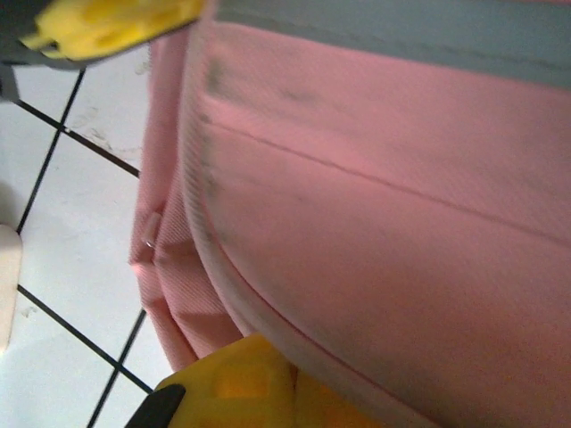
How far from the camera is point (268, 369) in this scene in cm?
7.0

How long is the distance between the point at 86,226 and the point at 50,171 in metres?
0.042

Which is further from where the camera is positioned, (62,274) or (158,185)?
(62,274)

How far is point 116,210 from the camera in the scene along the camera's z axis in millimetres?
194

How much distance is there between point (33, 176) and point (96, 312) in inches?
3.58

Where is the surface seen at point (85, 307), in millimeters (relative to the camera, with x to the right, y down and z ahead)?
(-115, 51, 200)

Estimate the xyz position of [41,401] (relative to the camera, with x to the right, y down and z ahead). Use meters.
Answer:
(-0.147, 0.111, 0.211)

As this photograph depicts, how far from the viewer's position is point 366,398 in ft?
0.197

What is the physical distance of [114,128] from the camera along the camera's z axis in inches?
7.56

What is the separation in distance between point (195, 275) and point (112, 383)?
12.8 centimetres

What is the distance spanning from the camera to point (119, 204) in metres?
0.193

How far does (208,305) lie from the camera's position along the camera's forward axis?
114 millimetres

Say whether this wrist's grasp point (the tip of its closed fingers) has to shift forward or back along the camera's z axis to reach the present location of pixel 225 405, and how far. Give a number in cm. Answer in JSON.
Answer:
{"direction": "back", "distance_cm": 3.5}

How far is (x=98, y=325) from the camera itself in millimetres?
198

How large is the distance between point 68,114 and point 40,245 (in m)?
0.080

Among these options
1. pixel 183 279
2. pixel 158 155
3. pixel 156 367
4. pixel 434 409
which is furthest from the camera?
pixel 156 367

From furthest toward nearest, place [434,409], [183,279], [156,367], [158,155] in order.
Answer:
1. [156,367]
2. [158,155]
3. [183,279]
4. [434,409]

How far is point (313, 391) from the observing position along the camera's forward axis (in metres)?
0.062

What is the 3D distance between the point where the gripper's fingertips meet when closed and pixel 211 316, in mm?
33

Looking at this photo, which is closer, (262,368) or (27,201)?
(262,368)

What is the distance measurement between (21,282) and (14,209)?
0.045 metres

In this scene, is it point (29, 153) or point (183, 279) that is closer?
point (183, 279)

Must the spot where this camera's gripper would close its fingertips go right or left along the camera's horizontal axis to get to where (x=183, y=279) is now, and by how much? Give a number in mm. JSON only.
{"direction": "left", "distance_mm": 36}

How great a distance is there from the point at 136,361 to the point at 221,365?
146 millimetres

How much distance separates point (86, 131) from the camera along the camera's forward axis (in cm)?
19.8

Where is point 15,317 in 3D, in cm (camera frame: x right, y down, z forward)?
(-16.7, 6.2, 21.6)

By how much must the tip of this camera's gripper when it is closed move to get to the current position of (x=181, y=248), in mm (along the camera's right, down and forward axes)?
(-37, -24, 26)
